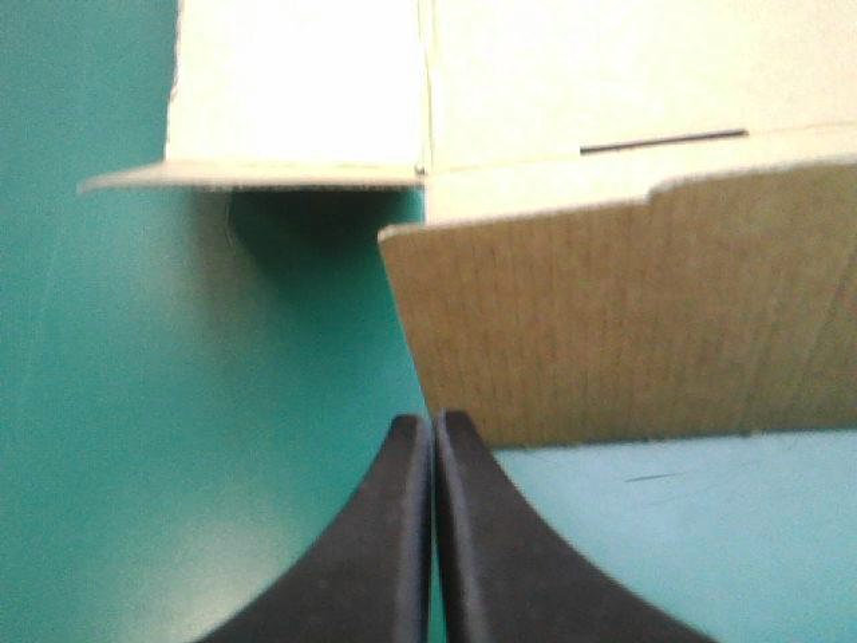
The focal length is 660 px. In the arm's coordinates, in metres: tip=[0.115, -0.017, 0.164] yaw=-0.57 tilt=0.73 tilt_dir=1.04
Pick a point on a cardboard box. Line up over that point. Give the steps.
Cardboard box: at (630, 267)
Where the gripper would land: (446, 500)
Offset right in the picture ≈ 0.048 m
Offset up in the picture ≈ 0.047 m
Picture right, in the arm's axes = (cos(yaw), sin(yaw)) = (cos(-0.57), sin(-0.57)) = (0.842, -0.540)
Picture up, in the arm's axes = (-sin(yaw), cos(yaw)) = (0.540, 0.842)
Move = offset right * picture right + offset up * picture up = 0.048 * (0.842, -0.540) + 0.047 * (0.540, 0.842) = (0.066, 0.014) m
New position = tip + move = (0.115, -0.017) + (0.066, 0.014) = (0.181, -0.003) m
Distance to move = sqrt(0.066^2 + 0.014^2) = 0.067 m
Already lined up (within 0.02 m)? 0.067 >= 0.02, so no
